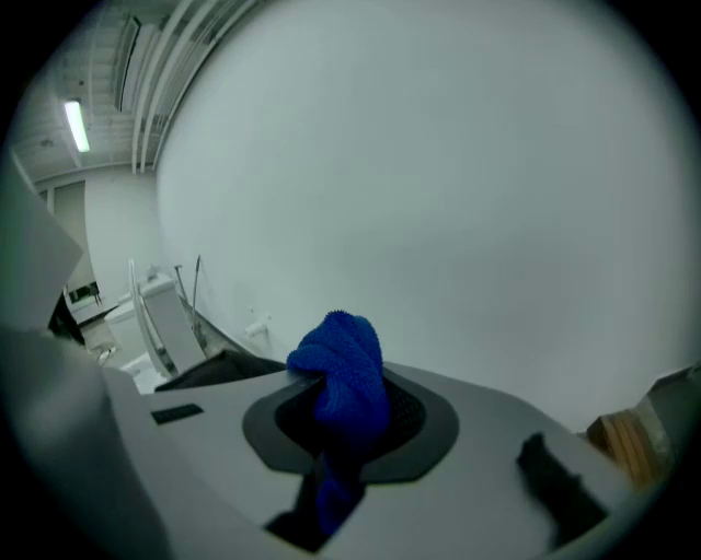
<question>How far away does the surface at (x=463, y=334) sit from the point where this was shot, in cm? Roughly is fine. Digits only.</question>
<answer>31</answer>
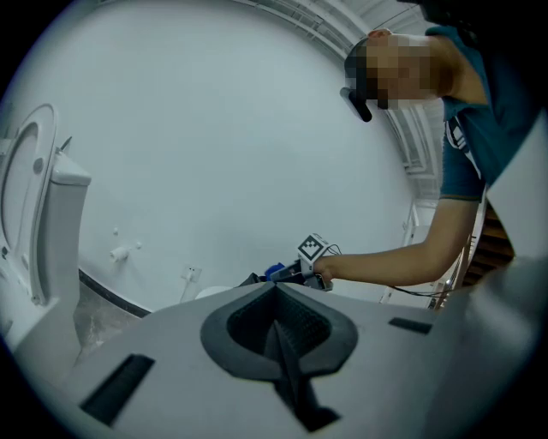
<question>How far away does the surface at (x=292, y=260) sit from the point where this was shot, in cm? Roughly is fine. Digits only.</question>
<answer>74</answer>
